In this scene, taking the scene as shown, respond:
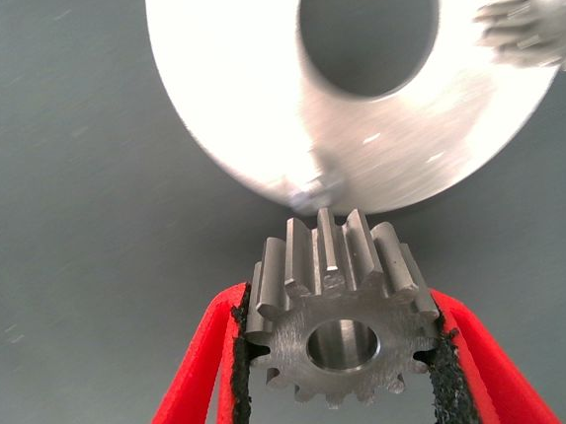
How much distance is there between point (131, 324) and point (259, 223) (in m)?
0.074

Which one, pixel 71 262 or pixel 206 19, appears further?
pixel 71 262

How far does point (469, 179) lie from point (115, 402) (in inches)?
7.50

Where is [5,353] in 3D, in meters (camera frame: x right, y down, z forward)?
(-0.122, 0.062, 0.173)

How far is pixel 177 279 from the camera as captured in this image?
0.530ft

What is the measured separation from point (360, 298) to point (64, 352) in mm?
156

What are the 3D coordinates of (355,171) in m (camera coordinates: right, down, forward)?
(0.026, -0.015, 0.139)

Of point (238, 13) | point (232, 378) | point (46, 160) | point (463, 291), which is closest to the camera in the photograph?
point (232, 378)

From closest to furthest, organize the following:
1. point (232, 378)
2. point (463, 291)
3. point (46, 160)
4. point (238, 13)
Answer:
point (232, 378)
point (238, 13)
point (46, 160)
point (463, 291)

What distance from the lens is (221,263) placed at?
0.160 metres

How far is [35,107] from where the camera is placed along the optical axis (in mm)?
133

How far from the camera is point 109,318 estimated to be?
168 millimetres

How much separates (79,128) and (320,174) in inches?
3.39

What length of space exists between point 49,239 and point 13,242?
1.4 centimetres

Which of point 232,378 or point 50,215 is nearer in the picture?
point 232,378

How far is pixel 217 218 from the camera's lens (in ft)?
0.497

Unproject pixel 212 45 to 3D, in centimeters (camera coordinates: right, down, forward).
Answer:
(-2.2, -5.3, 12.1)

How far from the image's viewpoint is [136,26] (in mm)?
124

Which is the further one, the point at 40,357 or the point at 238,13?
the point at 40,357

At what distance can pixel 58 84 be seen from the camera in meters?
0.130

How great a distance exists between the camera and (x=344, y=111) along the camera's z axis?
13.1 centimetres

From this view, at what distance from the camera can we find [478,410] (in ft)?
0.206

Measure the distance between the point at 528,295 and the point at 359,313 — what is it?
0.454 ft
